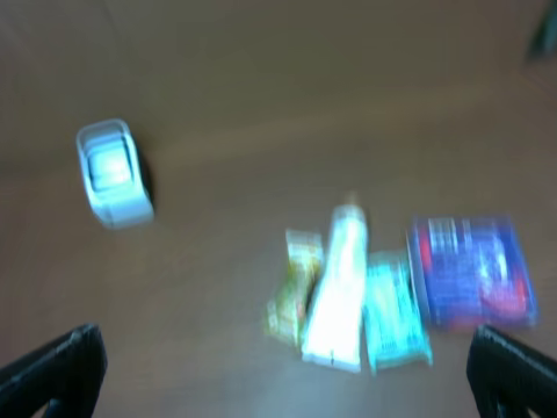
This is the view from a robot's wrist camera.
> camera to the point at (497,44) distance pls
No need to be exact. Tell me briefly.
Maybe 65 centimeters.
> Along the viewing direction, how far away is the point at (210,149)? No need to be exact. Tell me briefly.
About 70 centimeters from the camera.
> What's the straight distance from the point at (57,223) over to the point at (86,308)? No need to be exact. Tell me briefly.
Straight line: 18 centimeters.
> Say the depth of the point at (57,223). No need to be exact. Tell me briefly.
Estimated at 66 centimeters.
